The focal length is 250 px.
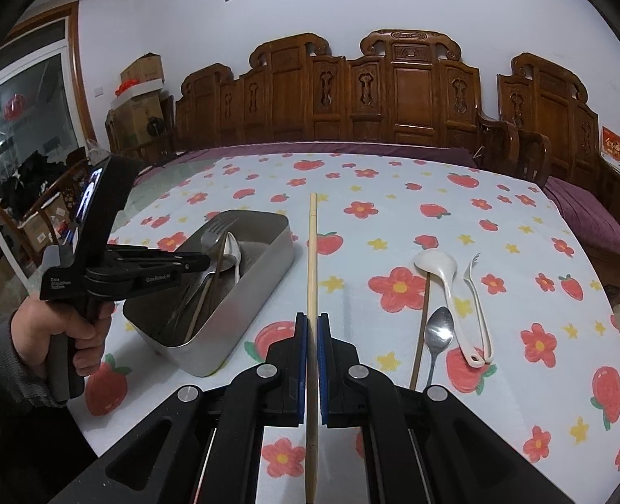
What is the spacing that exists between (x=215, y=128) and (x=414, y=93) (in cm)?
130.8

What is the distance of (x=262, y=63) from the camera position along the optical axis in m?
1.234

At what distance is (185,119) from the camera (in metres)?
1.627

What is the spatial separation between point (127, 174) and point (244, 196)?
1.255ft

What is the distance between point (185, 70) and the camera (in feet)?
4.736

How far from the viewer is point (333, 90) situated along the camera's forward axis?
45.50 inches

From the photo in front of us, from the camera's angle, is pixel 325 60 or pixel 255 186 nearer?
pixel 255 186

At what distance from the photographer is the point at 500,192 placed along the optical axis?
429 mm

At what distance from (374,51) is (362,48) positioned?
0.066 metres

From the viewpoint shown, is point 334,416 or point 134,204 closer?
point 334,416

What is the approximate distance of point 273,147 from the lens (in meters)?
1.281

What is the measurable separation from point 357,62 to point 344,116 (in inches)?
13.02

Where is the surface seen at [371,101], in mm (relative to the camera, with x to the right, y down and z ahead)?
(310, -776, 1104)

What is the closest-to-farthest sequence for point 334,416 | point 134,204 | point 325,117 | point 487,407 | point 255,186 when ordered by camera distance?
point 334,416 < point 487,407 < point 255,186 < point 134,204 < point 325,117

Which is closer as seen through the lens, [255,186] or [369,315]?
[369,315]

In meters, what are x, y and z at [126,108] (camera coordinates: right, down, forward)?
(-1.425, -1.128, 1.338)

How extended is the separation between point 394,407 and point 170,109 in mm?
2388

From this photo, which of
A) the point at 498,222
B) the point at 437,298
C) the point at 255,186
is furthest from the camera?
the point at 255,186

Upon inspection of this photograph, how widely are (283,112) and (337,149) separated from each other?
1.637ft

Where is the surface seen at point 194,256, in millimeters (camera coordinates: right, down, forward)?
(-120, 5, 245)

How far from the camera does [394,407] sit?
0.059 metres

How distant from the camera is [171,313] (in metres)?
0.270

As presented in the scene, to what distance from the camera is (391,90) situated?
1.035 meters
